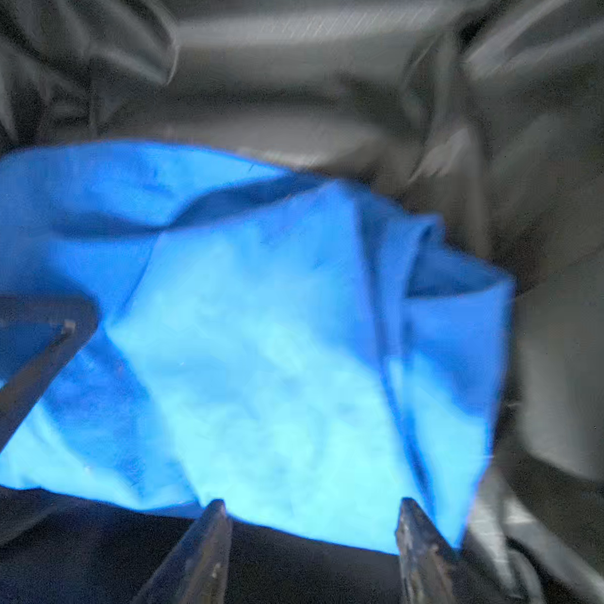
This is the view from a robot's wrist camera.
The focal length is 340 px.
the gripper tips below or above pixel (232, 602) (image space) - above
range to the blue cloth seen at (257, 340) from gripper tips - 2.9in
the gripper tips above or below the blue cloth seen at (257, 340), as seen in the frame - below
